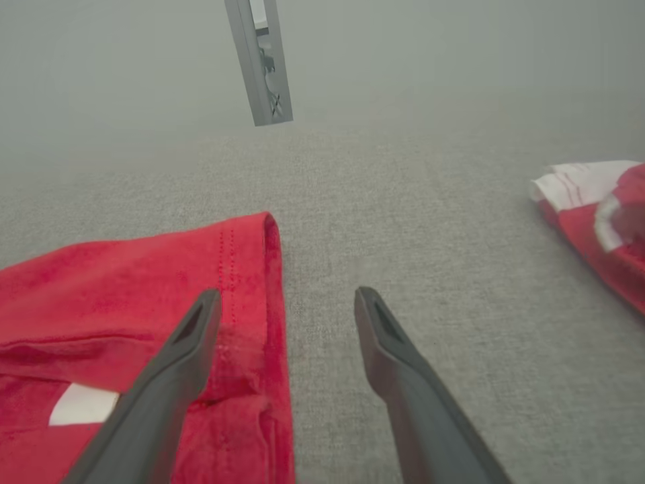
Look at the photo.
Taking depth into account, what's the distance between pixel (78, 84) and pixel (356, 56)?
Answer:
468 mm
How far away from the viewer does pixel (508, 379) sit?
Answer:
112 mm
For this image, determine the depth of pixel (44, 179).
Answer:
277 mm
